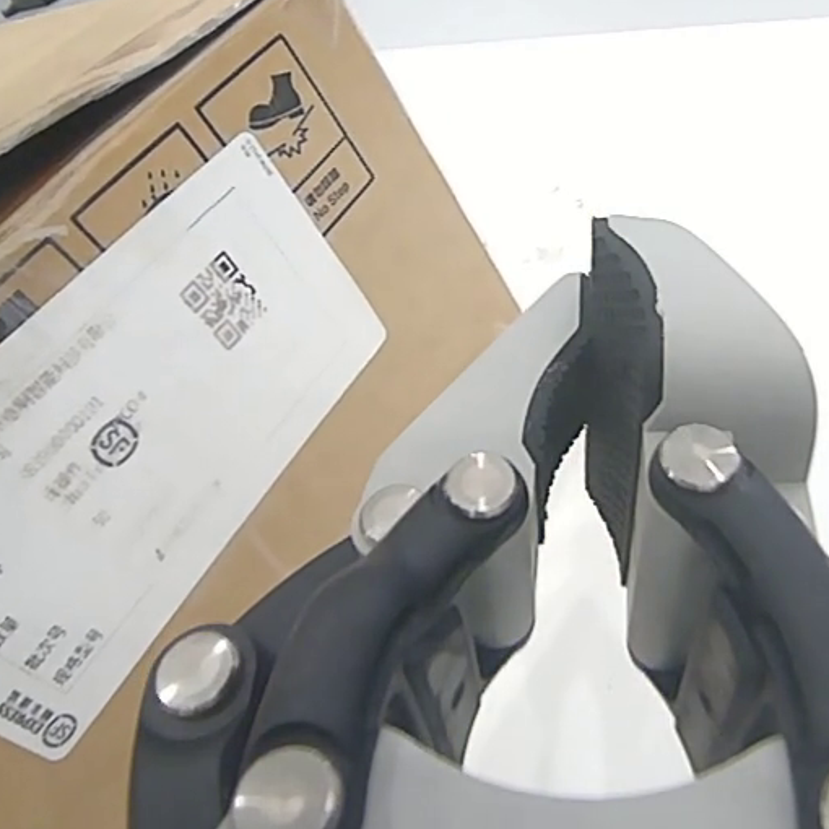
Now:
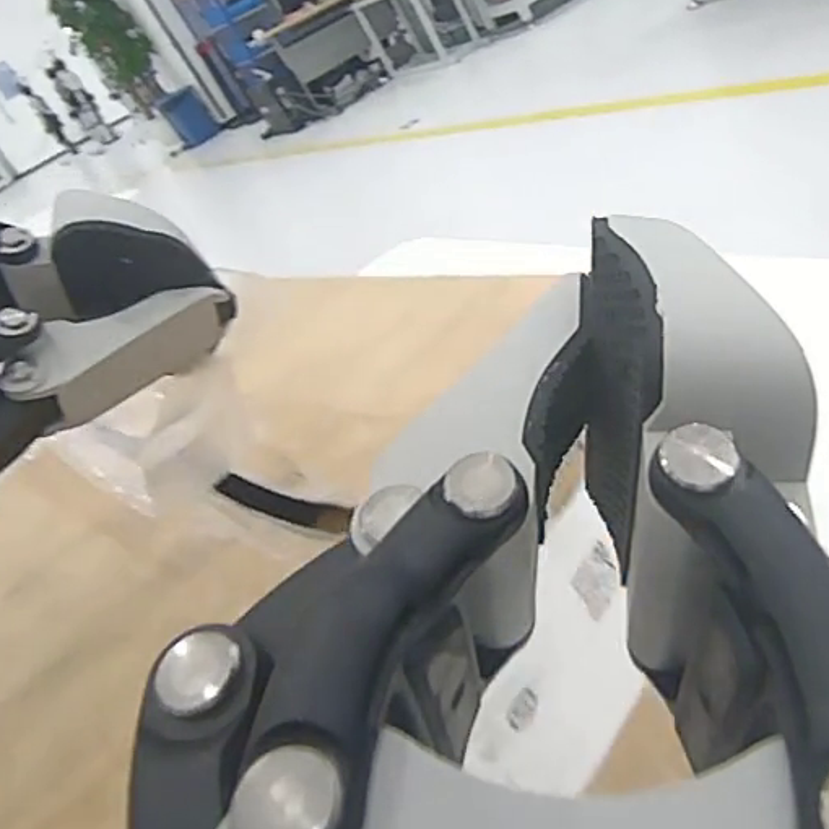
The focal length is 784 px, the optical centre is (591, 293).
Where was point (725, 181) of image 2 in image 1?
[524, 35]
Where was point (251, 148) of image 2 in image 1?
out of view
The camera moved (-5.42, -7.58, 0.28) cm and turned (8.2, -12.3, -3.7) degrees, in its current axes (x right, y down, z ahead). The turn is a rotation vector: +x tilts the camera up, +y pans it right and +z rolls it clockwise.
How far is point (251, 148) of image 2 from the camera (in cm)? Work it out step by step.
In image 1: out of view, so can't triangulate
Depth by eye ~ 541.7 cm
